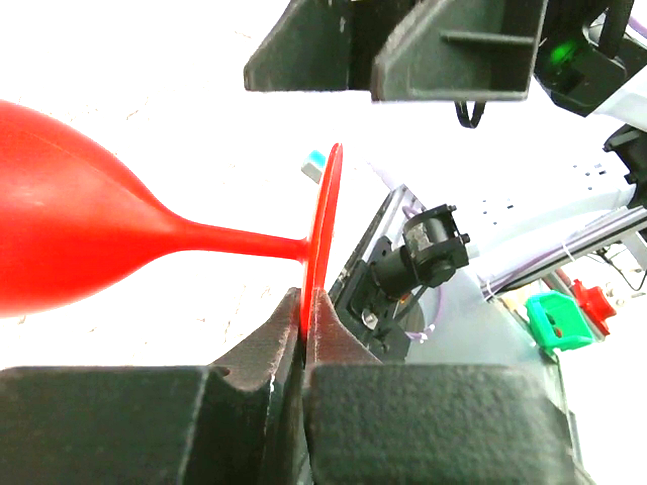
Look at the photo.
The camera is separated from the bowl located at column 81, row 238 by 121 millimetres.
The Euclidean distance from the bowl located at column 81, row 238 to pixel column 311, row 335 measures 79 millimetres.
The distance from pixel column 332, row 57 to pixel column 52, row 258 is 177 millimetres.
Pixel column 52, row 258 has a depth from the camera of 120 millimetres.
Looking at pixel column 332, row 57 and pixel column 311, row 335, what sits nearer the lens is pixel column 311, row 335.
